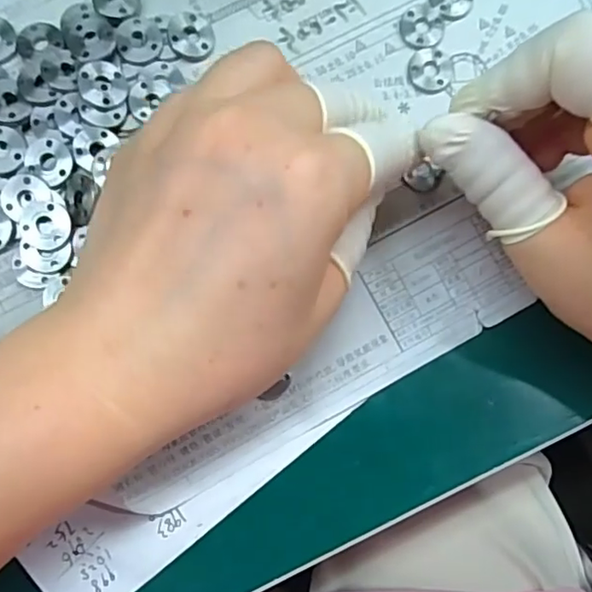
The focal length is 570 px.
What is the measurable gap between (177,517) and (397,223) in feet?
0.446

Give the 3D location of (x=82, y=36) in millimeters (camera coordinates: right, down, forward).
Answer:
(-76, -89, 220)

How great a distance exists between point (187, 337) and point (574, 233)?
0.383 feet

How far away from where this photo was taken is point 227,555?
0.189m

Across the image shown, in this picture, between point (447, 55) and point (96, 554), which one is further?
point (447, 55)

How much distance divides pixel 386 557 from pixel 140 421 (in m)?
0.330

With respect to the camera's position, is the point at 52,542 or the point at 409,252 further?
the point at 409,252

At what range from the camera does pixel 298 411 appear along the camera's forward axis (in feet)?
0.670

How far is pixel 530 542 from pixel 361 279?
29.3 centimetres

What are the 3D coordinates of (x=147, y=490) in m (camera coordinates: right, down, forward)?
(-0.053, 0.069, 0.192)

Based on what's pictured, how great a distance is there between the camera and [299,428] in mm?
203

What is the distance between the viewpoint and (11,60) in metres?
0.221

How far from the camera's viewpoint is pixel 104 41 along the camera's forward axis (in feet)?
0.722

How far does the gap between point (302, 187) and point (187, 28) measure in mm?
121

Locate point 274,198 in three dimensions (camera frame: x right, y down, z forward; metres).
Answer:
(-0.005, -0.022, 0.140)

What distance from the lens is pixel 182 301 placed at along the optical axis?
143 millimetres

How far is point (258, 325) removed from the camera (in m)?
0.145

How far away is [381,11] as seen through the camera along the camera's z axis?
24.2 centimetres

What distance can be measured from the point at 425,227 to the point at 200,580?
15.4cm

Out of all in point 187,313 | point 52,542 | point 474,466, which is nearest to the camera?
point 187,313

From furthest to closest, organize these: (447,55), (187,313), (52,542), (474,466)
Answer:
(447,55) → (474,466) → (52,542) → (187,313)

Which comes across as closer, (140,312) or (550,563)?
(140,312)

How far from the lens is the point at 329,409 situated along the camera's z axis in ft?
0.674
